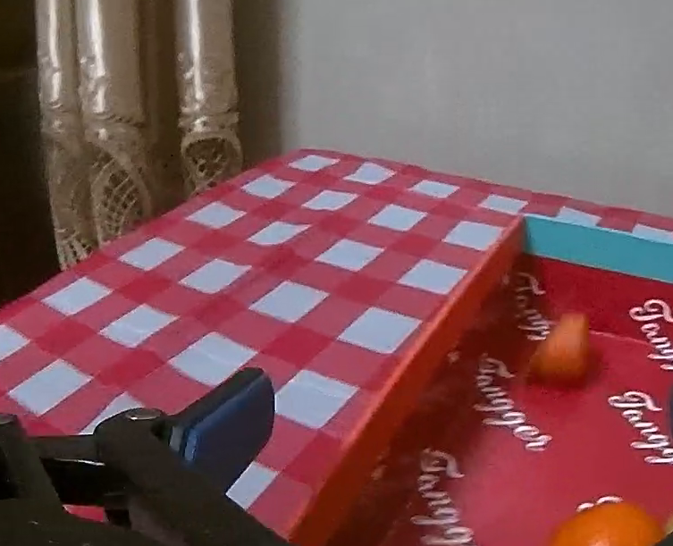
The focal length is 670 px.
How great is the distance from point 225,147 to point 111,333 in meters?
0.332

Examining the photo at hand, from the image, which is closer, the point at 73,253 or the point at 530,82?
the point at 530,82

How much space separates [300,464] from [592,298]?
0.539ft

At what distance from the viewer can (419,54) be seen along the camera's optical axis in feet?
1.823

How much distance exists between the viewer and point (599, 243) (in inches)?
11.93

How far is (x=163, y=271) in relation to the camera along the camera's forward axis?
39.5cm

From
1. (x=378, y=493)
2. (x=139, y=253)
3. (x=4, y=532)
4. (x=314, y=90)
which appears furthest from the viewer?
(x=314, y=90)

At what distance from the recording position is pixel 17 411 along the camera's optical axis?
27.9cm

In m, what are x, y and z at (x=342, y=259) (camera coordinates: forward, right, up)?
(0.402, 0.004, 0.008)

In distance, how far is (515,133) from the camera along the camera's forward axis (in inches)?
21.19

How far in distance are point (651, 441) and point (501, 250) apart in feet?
0.350

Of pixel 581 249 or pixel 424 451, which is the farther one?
pixel 581 249

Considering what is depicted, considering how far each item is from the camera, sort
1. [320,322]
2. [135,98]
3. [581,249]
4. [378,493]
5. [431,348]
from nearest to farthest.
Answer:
1. [378,493]
2. [431,348]
3. [581,249]
4. [320,322]
5. [135,98]

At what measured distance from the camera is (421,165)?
23.58 inches

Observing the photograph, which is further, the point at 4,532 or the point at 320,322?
the point at 320,322

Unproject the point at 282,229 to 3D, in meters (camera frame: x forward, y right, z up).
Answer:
(0.441, -0.036, 0.028)

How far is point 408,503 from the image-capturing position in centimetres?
23.1

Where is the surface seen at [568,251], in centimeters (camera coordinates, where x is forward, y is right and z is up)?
(31.1, 11.2, 1.0)

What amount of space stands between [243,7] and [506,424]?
516mm

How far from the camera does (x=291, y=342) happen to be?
32.9 centimetres

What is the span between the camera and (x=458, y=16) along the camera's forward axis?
0.523 meters

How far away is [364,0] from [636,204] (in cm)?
29.8
